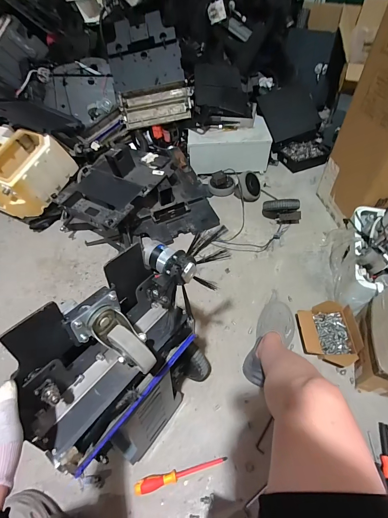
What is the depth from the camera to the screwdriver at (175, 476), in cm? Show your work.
Edge pixels: (135, 493), (225, 456)
Physical size across the line of sight ≈ 26.6 cm
Size in pixels = √((225 − 135)² + (493 − 456)²) = 97 px
Focal length ≈ 280 px
Distance from the camera = focal length × physical size ÷ size in pixels = 280 × 26.6 ÷ 97 = 76.8 cm
